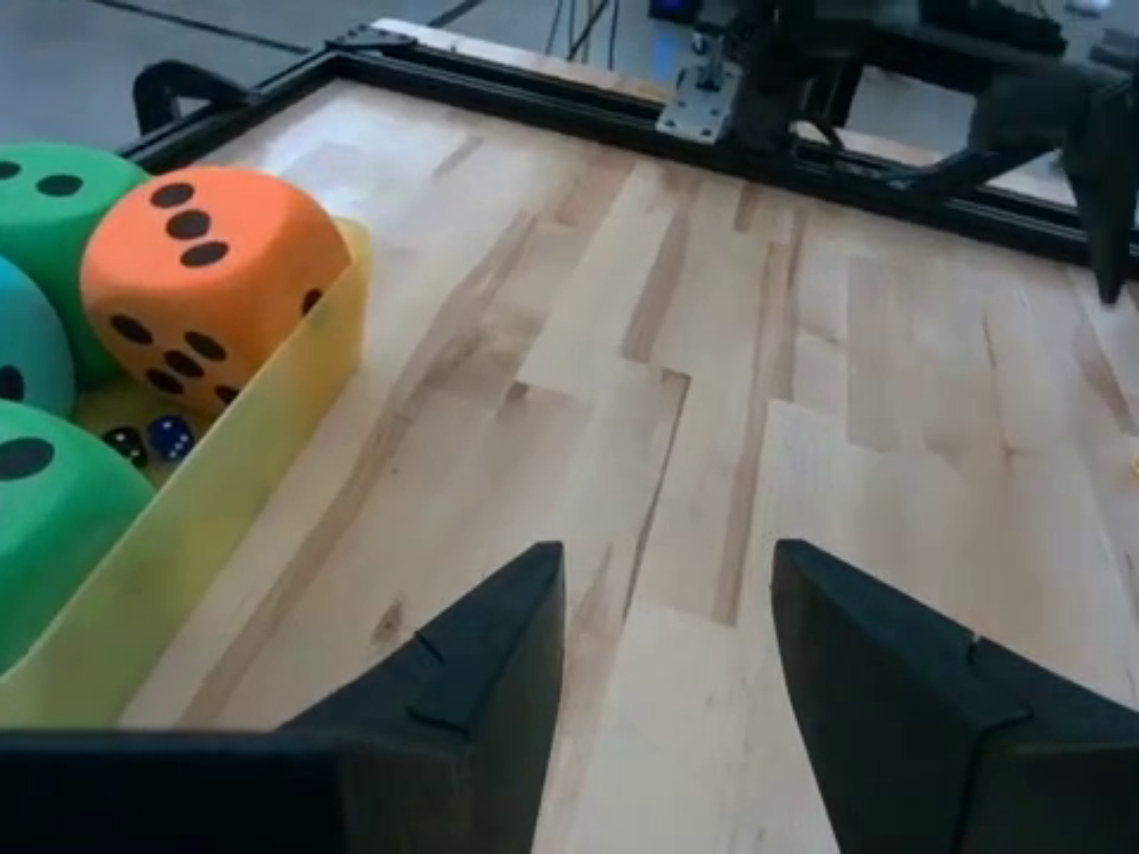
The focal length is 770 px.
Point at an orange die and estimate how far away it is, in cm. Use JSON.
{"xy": [214, 257], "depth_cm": 29.1}
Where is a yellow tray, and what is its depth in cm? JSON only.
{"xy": [67, 686], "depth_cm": 20.8}
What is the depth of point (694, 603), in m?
0.314
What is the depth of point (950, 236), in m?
0.613
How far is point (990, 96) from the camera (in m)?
0.356
